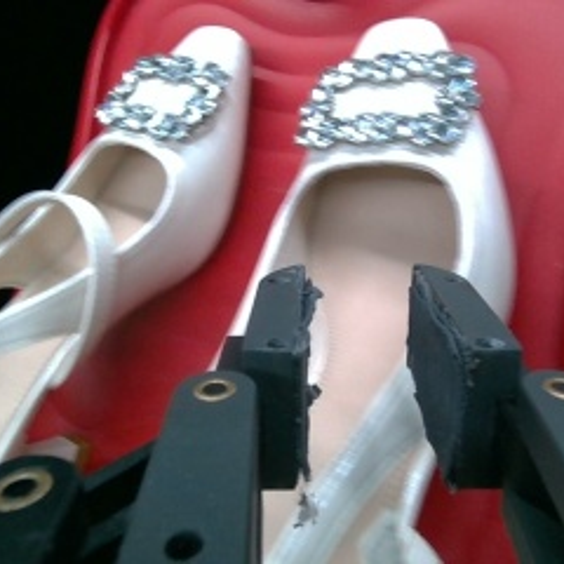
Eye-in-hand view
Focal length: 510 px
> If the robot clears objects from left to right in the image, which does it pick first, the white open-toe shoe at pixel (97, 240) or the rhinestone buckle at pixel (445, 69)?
the white open-toe shoe
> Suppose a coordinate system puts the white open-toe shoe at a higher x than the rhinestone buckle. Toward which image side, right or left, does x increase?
left
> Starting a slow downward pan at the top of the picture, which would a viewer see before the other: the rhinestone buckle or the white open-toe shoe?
the rhinestone buckle
